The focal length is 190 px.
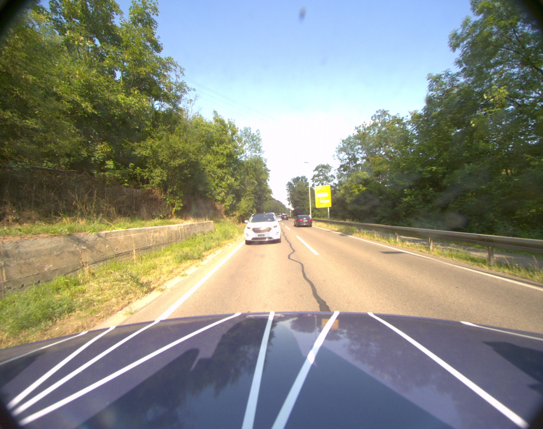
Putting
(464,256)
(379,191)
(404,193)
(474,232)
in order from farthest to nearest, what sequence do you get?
(379,191)
(404,193)
(474,232)
(464,256)

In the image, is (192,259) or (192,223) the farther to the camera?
(192,223)

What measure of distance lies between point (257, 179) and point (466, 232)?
30.0m

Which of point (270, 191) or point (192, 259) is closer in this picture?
point (192, 259)

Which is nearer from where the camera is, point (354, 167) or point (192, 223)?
point (192, 223)

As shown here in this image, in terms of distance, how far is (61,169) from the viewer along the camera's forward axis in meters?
8.67

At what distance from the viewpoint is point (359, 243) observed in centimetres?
1007

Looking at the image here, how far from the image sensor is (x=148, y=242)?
725 cm

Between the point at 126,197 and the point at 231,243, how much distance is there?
5633 millimetres

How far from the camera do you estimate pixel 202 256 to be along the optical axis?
7.76 metres

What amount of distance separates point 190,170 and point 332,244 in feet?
33.3

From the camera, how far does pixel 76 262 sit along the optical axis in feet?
15.1

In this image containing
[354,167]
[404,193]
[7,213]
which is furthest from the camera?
[354,167]

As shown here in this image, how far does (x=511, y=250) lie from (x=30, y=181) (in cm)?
1314

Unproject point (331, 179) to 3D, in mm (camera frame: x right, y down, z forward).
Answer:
(16800, -10497, 54603)

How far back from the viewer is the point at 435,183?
44.0ft

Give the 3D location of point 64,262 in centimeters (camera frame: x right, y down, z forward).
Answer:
(-477, 104, 437)

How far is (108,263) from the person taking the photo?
5491 mm

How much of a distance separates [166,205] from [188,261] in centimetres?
722

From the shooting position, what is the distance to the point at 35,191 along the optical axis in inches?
233

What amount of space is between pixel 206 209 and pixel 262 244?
28.6 ft

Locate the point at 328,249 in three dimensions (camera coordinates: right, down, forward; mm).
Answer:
(2522, 1482, 8644)

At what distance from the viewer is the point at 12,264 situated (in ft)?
11.6
